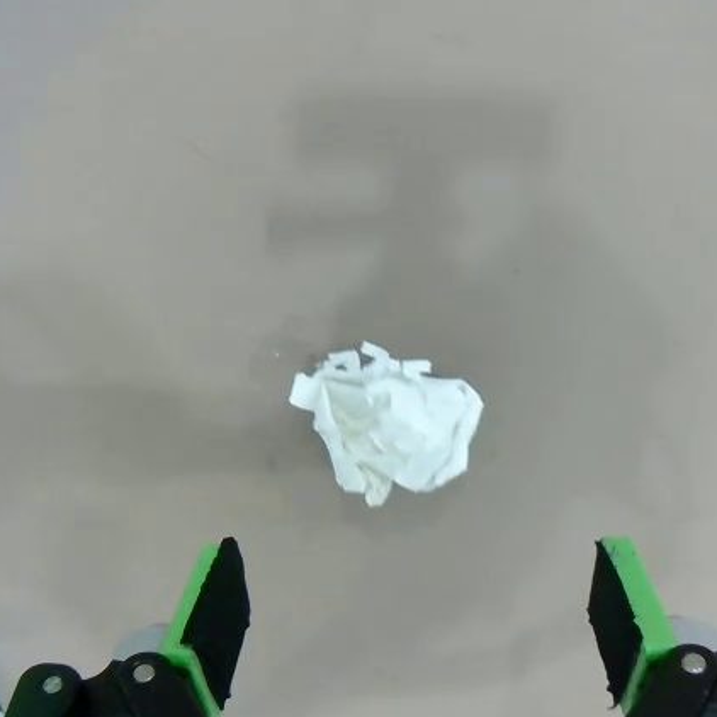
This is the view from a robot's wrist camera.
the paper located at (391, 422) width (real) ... 0.04 m
